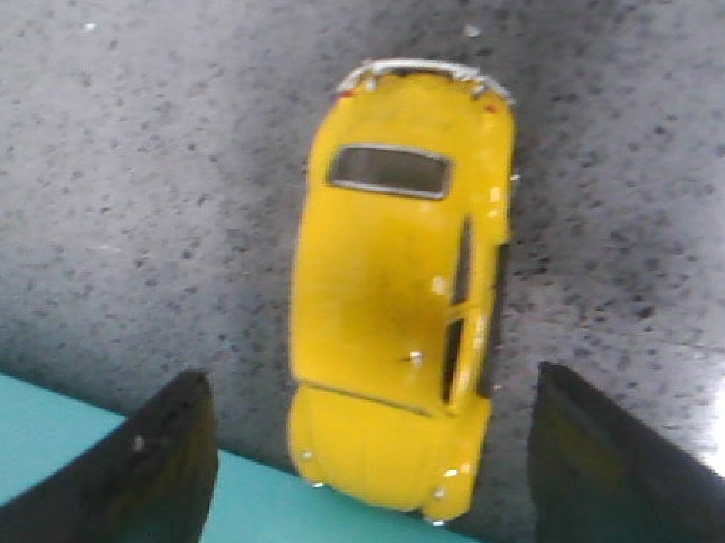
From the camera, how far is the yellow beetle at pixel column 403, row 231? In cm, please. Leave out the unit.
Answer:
13
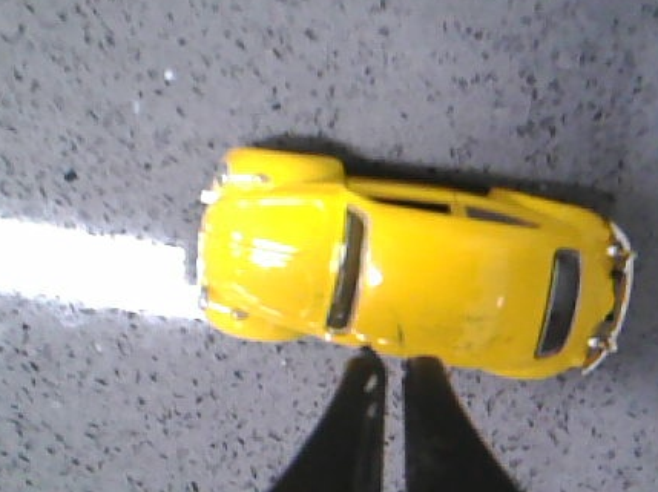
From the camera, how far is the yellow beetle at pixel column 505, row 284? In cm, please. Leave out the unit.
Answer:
17
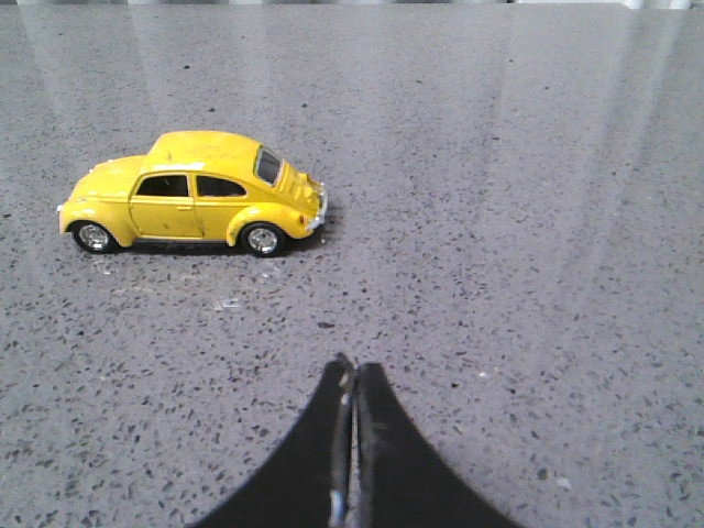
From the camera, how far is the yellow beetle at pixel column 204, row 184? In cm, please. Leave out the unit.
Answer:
22
